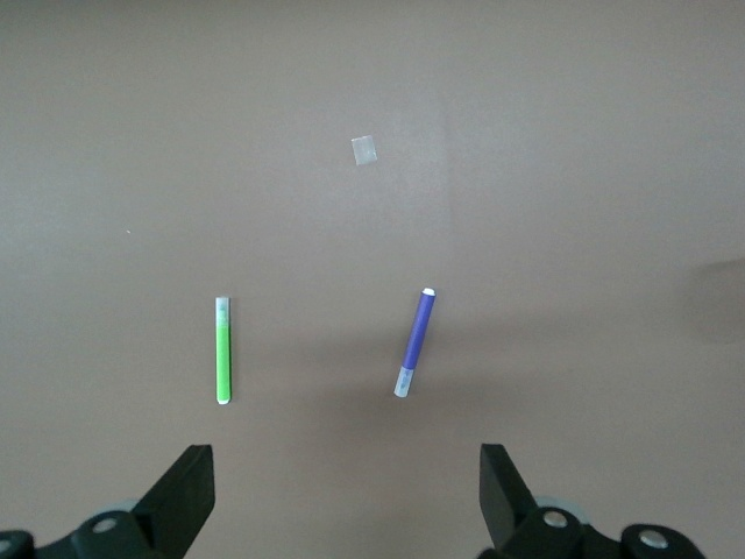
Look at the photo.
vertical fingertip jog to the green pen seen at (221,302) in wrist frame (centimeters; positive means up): 0.8
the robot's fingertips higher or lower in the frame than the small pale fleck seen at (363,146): lower
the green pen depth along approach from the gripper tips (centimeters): 37.8
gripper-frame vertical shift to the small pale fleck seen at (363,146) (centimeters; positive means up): 18.8
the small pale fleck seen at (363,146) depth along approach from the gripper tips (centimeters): 36.5
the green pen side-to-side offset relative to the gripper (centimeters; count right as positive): -17.6
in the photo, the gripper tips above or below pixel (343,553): above
